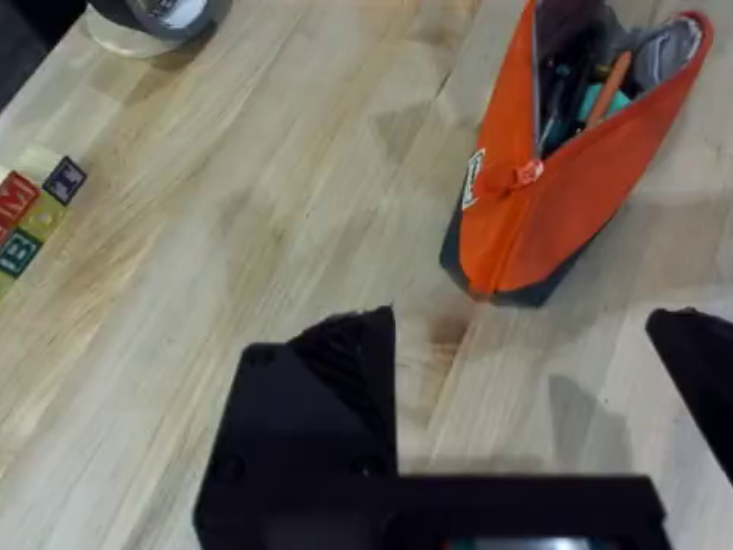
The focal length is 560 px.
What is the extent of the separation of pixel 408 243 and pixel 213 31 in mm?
256

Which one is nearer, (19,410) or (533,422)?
(533,422)

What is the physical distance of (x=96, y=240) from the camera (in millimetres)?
410

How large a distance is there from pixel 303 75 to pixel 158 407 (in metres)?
0.272

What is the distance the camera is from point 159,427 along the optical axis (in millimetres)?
356

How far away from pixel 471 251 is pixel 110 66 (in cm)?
34.2

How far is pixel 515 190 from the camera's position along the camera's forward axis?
11.68 inches

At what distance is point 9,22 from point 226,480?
205.1cm

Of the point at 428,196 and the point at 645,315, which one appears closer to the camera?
the point at 645,315

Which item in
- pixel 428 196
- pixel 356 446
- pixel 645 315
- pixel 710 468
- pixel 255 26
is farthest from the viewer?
pixel 255 26

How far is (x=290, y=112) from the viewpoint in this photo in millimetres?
438

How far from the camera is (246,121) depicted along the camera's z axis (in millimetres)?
438

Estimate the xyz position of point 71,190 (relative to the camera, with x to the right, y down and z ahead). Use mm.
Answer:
(-215, -62, 420)

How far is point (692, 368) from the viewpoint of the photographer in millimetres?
146

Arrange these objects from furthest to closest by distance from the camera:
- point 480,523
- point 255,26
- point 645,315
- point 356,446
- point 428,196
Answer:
1. point 255,26
2. point 428,196
3. point 645,315
4. point 356,446
5. point 480,523

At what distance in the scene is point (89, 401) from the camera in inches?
14.42

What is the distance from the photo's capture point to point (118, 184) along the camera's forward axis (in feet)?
1.398

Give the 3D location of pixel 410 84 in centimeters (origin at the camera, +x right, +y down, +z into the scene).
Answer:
(3.5, -15.0, 43.8)

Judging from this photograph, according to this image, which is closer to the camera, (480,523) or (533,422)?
(480,523)

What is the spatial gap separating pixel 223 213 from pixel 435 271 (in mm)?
159

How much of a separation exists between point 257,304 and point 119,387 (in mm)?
101

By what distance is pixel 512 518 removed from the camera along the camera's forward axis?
84 mm

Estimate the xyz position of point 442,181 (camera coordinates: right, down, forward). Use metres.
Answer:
(0.055, -0.068, 0.404)
